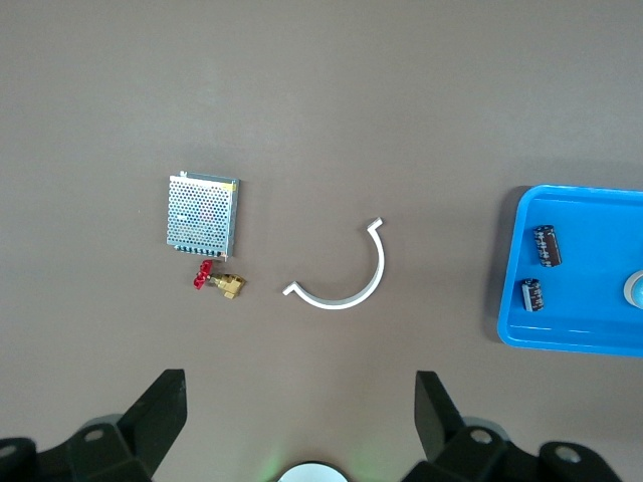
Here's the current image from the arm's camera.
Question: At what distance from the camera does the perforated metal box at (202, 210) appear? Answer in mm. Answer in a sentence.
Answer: Along the camera's viewing axis, the perforated metal box at (202, 210) is 608 mm out.

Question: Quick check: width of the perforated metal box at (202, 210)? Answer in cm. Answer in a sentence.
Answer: A grasp on the perforated metal box at (202, 210) requires a jaw opening of about 10.5 cm.

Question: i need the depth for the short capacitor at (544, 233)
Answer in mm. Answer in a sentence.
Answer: The short capacitor at (544, 233) lies at roughly 594 mm from the camera.

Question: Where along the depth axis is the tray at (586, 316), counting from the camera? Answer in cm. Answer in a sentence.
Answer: The camera is separated from the tray at (586, 316) by 64.5 cm.

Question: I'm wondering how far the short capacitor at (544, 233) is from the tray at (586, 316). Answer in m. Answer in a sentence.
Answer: A straight line from the tray at (586, 316) to the short capacitor at (544, 233) would be 0.178 m long.

